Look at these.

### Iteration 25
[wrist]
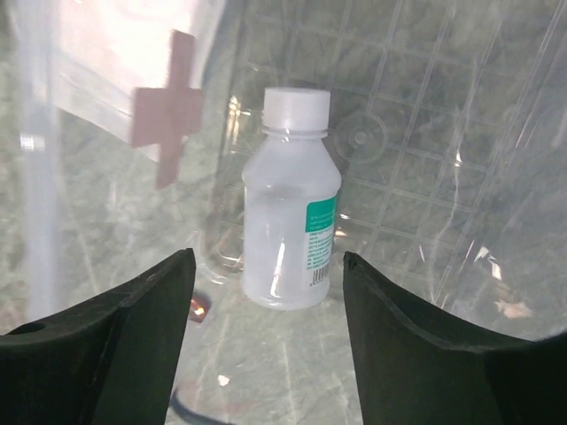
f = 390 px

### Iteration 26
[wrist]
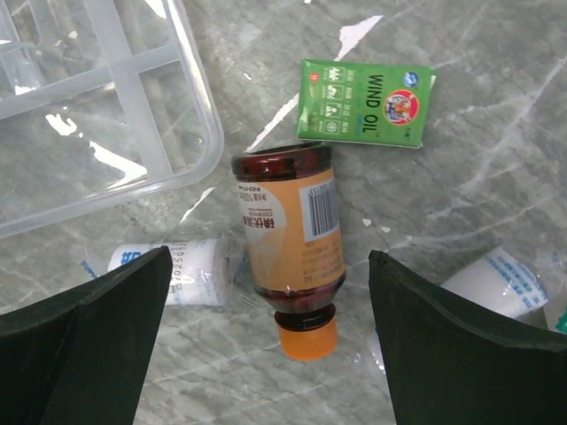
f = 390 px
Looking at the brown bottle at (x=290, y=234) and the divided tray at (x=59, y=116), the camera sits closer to the brown bottle.
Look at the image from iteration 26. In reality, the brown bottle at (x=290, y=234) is 4 cm wide.
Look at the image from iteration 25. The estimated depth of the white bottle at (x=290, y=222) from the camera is 16 cm.
